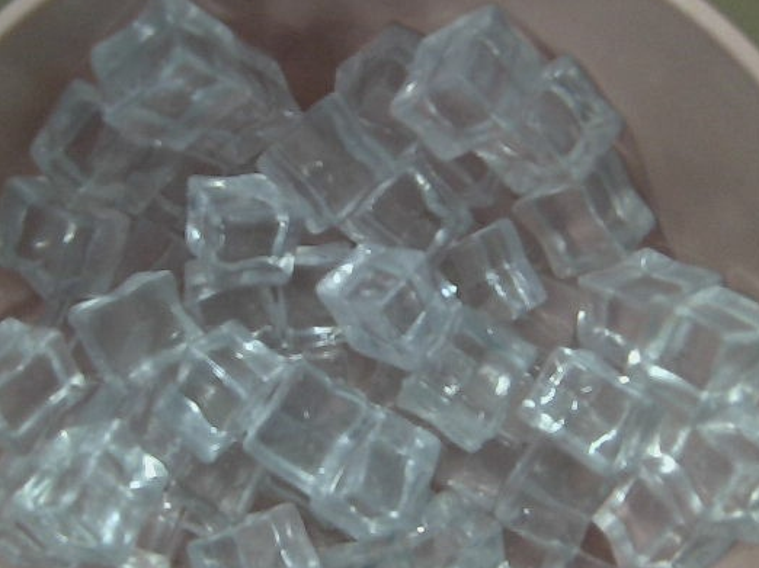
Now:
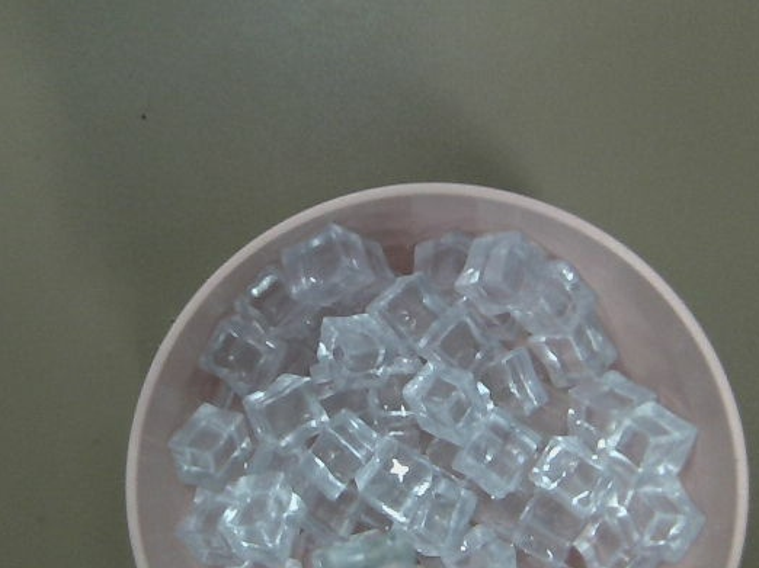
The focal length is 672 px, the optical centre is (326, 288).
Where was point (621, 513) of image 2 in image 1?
[667, 467]
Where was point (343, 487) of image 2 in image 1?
[230, 441]
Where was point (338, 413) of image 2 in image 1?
[216, 328]
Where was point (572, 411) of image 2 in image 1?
[584, 314]
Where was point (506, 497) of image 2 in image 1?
[484, 448]
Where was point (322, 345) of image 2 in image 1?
[191, 225]
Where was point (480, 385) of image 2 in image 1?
[442, 279]
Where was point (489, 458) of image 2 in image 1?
[454, 388]
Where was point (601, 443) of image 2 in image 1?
[633, 357]
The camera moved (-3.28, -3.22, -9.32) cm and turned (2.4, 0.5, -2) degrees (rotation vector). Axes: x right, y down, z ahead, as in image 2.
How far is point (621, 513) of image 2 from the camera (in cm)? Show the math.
Same point in image 1: (667, 467)
Lens distortion: small
Without the rotation = (667, 467) rotated by (-2.4, -0.5, 2) degrees = (657, 509)
Disparity in x = 657 - 621 = 36 px
Pixels from centre = 657 - 326 = 331 px
Depth = (focal length × move right - pixels from centre × move ahead) / disparity = (672 × (-3.28) - 331 × (-9.32)) / 36 = (-2204.16 - (-3084.92)) / 36 = 880.76 / 36 = 24.5 cm
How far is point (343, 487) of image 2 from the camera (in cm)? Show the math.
Same point in image 1: (230, 441)
Lens distortion: small
Without the rotation = (230, 441) rotated by (-2.4, -0.5, 2) degrees = (217, 468)
Disparity in x = 217 - 343 = -126 px
Pixels from centre = 217 - 326 = -109 px
Depth = (focal length × move right - pixels from centre × move ahead) / disparity = (672 × (-3.28) - (-109) × (-9.32)) / (-126) = (-2204.16 - 1015.88) / (-126) = -3220.04 / (-126) = 25.6 cm
